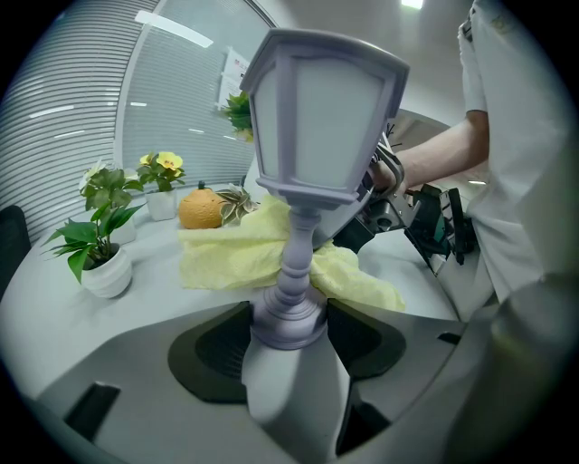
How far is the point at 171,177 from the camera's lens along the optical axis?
0.226 m

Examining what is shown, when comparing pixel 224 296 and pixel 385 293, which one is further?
pixel 224 296

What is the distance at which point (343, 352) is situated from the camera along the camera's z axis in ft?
0.217

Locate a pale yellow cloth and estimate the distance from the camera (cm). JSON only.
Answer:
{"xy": [238, 254], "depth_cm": 9.4}

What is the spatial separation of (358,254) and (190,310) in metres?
0.251

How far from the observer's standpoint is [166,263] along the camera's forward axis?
0.469 feet

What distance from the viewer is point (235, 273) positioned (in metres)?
0.092

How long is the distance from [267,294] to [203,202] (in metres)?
0.210

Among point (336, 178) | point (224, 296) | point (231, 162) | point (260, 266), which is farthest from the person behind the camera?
point (231, 162)

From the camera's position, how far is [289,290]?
0.088 meters

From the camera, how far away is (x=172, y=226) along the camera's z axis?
23.6 cm

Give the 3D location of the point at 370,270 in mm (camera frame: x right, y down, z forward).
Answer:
(122, 57, 186)

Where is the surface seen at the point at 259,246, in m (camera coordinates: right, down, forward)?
(-0.022, 0.009, 0.095)

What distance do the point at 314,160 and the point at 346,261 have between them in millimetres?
91

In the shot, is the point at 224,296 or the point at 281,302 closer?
the point at 281,302

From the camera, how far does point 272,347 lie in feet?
0.282

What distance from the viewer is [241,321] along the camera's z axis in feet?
0.245

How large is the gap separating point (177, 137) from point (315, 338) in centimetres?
93.4
